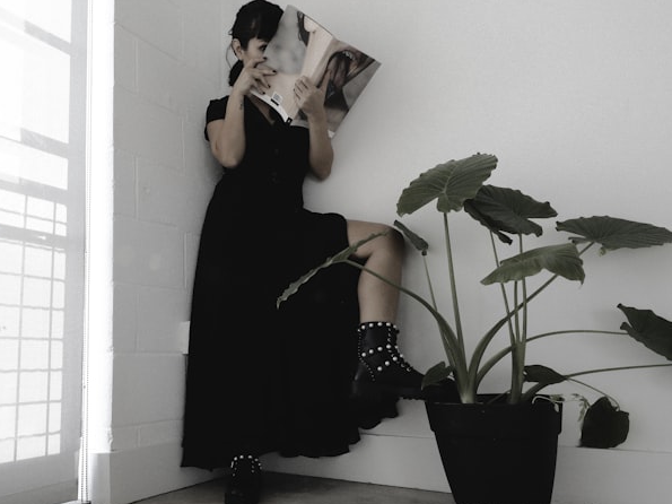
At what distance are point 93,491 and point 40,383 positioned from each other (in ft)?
1.04

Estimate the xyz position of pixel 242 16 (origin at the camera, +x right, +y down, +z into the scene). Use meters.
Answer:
(-0.31, -0.74, 1.69)

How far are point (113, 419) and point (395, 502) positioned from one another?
75 centimetres

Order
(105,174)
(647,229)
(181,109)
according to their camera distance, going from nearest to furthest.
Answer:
(647,229), (105,174), (181,109)

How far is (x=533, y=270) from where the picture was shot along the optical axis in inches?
37.5

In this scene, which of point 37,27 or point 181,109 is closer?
point 37,27

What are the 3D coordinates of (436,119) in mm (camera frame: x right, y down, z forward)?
(281, -382, 1627)

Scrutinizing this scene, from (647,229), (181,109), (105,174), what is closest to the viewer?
(647,229)

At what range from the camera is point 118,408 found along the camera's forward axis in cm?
128

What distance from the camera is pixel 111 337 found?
1299 millimetres

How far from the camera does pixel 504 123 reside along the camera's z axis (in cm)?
153

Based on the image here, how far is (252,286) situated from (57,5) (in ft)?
3.10

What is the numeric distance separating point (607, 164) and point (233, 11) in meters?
1.42

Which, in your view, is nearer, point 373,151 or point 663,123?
point 663,123

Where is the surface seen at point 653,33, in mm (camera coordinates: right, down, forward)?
(731, -507, 1398)

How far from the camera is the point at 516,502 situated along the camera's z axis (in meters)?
1.08

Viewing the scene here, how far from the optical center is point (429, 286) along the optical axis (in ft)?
4.51

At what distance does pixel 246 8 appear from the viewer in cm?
170

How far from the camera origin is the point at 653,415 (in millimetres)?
1268

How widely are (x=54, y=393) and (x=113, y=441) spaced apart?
0.19m

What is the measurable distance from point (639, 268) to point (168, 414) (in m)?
1.26

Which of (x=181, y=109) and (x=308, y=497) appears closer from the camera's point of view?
(x=308, y=497)

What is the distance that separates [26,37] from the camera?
1287mm
